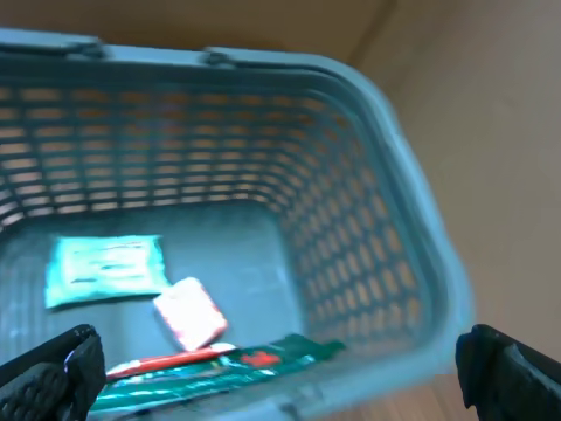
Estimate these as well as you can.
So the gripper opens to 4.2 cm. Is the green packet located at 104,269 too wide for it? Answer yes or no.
Yes.
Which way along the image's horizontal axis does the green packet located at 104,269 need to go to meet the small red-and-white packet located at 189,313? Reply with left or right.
Right.
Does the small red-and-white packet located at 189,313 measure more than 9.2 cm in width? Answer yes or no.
No.
